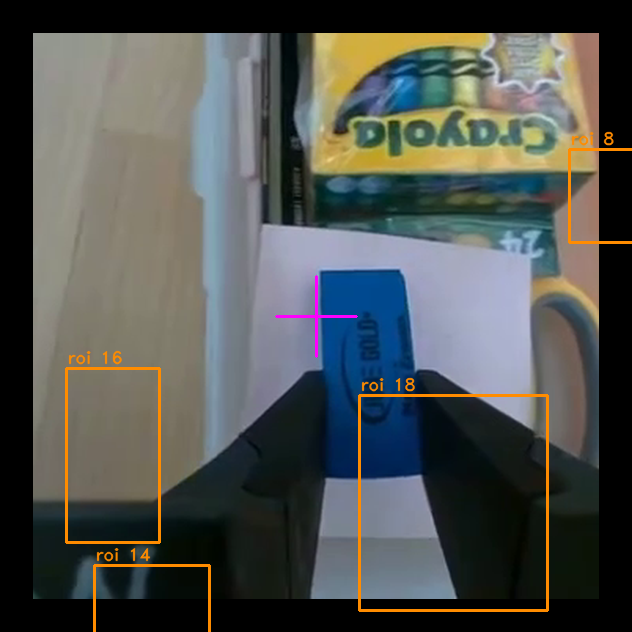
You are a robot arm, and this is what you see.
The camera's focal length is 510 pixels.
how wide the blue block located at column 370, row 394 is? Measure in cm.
2 cm
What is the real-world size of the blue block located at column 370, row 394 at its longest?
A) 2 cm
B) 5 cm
B
